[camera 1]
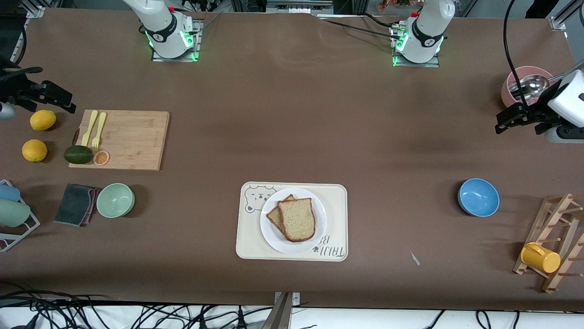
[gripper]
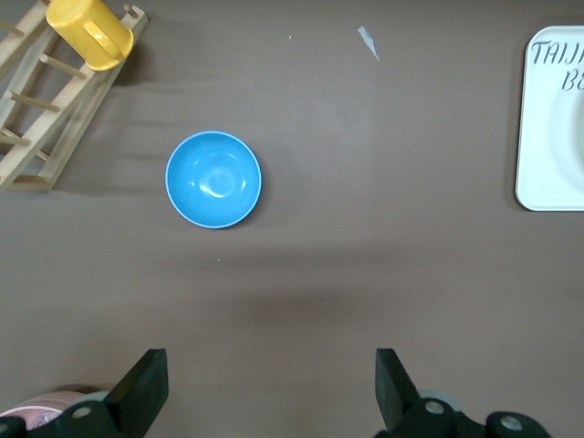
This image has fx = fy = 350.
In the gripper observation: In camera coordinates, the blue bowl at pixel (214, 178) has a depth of 53.8 cm.
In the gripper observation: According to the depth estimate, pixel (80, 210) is 55.6 cm from the camera.
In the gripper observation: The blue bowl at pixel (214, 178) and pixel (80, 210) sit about 22.4 cm from each other.
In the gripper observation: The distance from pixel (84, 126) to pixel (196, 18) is 23.5 cm.
